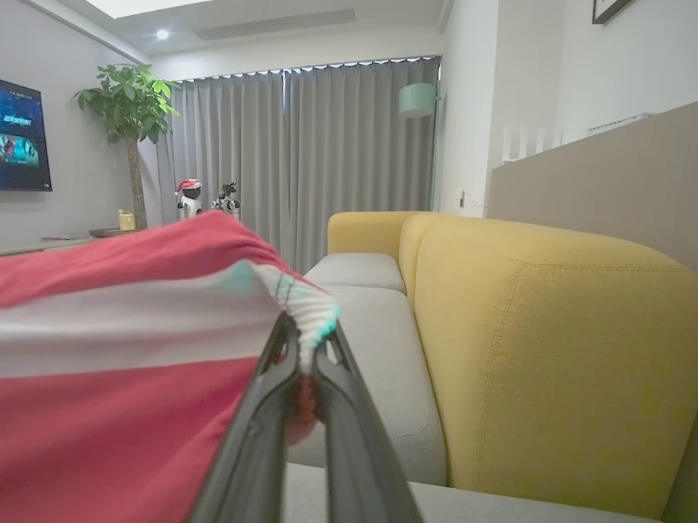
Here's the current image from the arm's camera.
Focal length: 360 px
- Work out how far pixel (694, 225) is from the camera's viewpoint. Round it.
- ~0.6 m.
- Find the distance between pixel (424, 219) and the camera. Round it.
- ~1.9 m.
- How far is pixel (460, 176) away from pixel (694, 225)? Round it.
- ~1.9 m.
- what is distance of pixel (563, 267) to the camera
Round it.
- ~0.5 m.
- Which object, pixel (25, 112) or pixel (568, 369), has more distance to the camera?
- Pixel (25, 112).
